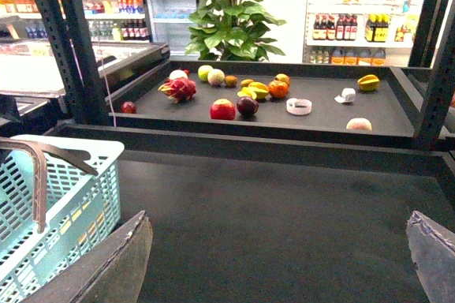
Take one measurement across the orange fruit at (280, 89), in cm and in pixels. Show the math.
True size ≈ 8.2 cm
Edges: (268, 89), (288, 89)
Apparent size = 288 - 268 = 20 px
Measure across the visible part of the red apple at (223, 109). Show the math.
True size ≈ 9.0 cm
Edges: (210, 109), (235, 109)
Apparent size = 235 - 210 = 25 px
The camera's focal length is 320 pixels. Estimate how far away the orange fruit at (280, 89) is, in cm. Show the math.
Distance = focal length · true size / apparent size = 320 · 8.2 / 20 = 131.2 cm
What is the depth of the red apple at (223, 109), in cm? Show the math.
Distance = focal length · true size / apparent size = 320 · 9.0 / 25 = 115.2 cm
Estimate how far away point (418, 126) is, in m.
0.84
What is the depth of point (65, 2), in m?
0.84
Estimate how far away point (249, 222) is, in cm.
71.4
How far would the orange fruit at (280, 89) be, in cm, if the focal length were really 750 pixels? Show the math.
Distance = focal length · true size / apparent size = 750 · 8.2 / 20 = 307.5 cm
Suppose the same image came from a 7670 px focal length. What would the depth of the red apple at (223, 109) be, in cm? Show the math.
Distance = focal length · true size / apparent size = 7670 · 9.0 / 25 = 2761.2 cm
